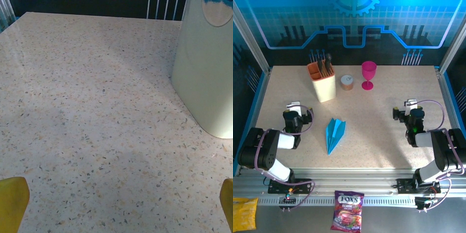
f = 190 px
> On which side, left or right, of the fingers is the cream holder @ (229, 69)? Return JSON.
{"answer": "right"}
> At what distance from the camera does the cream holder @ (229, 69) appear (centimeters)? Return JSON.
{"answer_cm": 16}
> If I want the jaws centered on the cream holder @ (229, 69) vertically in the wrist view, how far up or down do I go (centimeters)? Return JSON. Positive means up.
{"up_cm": 4}
